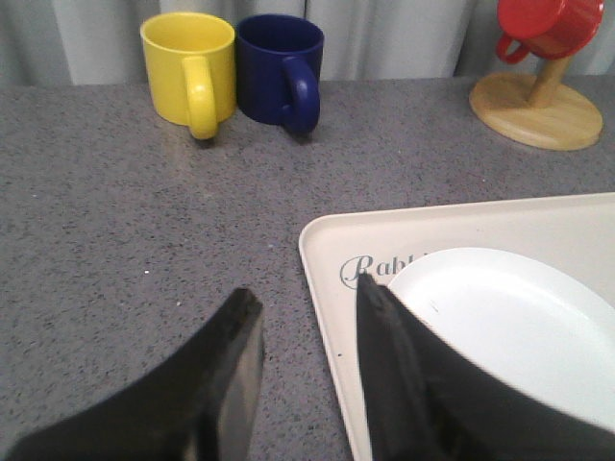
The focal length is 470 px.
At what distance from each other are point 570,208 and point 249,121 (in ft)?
1.066

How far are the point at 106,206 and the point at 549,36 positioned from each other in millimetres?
412

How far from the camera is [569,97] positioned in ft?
1.877

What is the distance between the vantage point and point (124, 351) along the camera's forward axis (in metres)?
0.303

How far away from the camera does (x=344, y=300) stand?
0.344m

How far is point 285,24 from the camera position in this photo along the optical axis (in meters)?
0.509

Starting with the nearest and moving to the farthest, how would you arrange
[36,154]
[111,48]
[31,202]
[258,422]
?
[258,422] < [31,202] < [36,154] < [111,48]

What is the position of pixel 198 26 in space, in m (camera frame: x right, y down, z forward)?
(-0.115, -0.191, 0.495)

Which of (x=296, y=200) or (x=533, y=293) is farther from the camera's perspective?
(x=296, y=200)

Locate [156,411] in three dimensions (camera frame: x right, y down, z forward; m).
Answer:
(-0.021, 0.028, 0.066)

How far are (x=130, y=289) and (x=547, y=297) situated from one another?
30.3cm

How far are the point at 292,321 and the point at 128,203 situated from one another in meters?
0.179

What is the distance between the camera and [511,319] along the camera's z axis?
0.340 m

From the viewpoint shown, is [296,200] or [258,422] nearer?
[258,422]

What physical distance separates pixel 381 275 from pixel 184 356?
0.955ft

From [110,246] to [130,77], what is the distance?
0.263m

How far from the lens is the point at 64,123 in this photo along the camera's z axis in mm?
478

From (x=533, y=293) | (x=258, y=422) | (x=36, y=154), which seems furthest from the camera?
(x=36, y=154)

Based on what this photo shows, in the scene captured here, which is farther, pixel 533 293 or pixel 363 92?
pixel 363 92

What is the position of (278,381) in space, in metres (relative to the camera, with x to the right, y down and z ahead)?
(-0.019, 0.108, 0.296)

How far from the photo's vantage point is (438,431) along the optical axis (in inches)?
2.69

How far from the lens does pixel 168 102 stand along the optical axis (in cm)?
47.5

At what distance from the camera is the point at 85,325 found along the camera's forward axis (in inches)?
12.37
